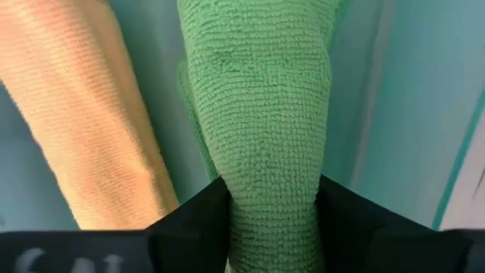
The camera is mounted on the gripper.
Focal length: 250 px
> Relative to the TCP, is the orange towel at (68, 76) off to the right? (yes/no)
No.
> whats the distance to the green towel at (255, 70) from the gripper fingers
roughly 5.1 centimetres
